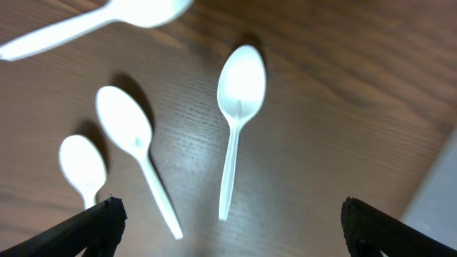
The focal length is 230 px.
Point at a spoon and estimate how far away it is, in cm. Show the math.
Location: (83, 168)
Opposite edges: (65, 139), (98, 189)
Size in the image = sqrt((98 - 65)^2 + (189 - 139)^2) = 60 px
True size: about 5.6 cm
Depth = focal length * true size / size in the image = 230 * 5.6 / 60 = 21.5 cm
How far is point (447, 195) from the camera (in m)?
0.22
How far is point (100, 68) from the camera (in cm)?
19.2
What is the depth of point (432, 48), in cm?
18.2
